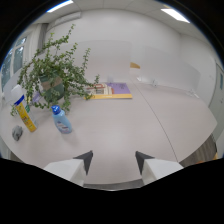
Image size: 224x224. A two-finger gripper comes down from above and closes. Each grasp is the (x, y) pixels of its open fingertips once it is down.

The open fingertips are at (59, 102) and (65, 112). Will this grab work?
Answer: No

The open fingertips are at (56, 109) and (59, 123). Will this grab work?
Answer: Yes

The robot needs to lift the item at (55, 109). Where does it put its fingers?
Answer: [[47, 119], [70, 111]]

